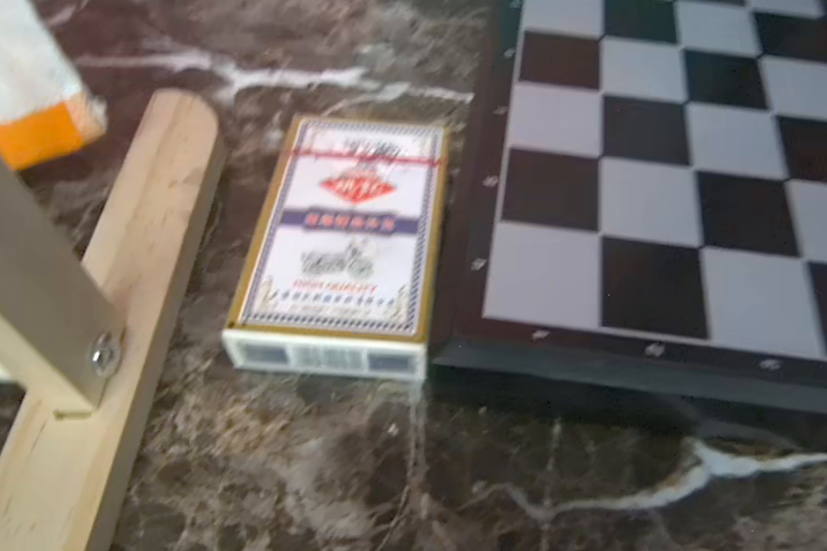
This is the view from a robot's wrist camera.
The horizontal direction the chessboard at (692,132) must move in the image to reach the card box at (343,244) is left.
For the card box at (343,244) versus the chessboard at (692,132) in the camera frame, the vertical direction is down.
